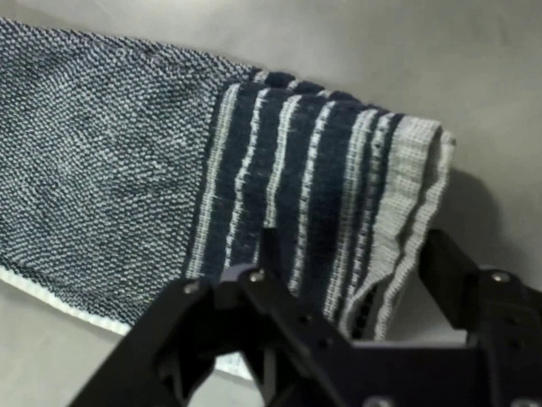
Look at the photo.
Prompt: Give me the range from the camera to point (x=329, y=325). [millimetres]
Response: 94

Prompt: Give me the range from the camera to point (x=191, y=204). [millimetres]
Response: 217

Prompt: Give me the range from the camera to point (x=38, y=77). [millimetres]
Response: 245

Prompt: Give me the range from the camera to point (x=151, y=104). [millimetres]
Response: 223

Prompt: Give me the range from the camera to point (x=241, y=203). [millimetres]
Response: 205

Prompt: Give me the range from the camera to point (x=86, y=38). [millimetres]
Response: 243

